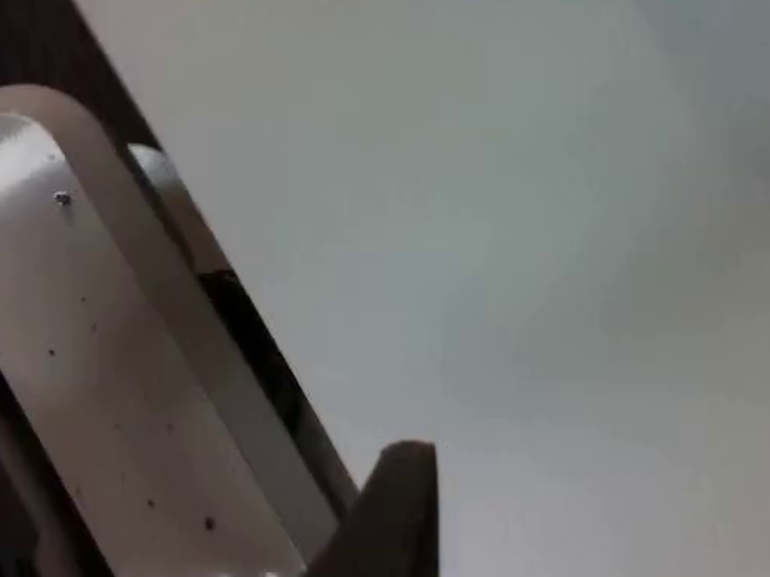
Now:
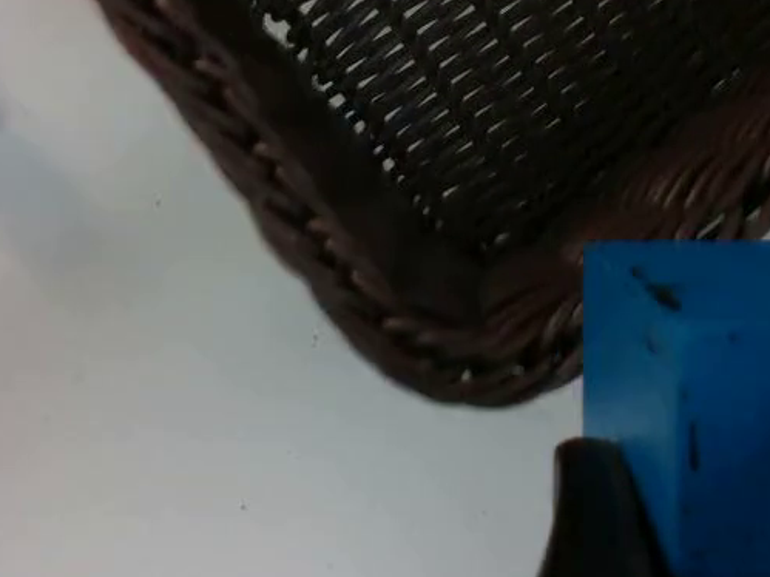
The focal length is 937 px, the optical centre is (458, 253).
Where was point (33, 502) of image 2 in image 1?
out of view
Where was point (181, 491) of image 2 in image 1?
[661, 9]
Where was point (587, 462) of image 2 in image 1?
on the gripper
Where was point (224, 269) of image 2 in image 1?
out of view
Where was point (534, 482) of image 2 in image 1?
out of view
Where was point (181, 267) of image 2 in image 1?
out of view
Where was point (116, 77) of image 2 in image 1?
out of view
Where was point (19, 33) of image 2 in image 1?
out of view
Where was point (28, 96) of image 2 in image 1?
out of view
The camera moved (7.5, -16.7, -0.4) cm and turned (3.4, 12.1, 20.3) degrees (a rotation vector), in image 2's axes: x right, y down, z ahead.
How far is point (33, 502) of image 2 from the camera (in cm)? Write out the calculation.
In image 1: out of view, so can't triangulate
Depth by eye ~ 35.5 cm
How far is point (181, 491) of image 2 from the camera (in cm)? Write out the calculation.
In image 1: (661, 9)
Lens distortion: small
With the camera's turn undone = (661, 9) rotated by (-3.4, -12.1, -20.3) degrees = (378, 50)
Shift in y = 50 - 491 = -441 px
Pixels from centre = 50 - 253 = -203 px
Depth = (focal length * move down - pixels from centre * move ahead) / shift = (937 * (-16.7) - (-203) * (-0.4)) / (-441) = (-15647.9 - 81.2) / (-441) = -15729.1 / (-441) = 35.7 cm
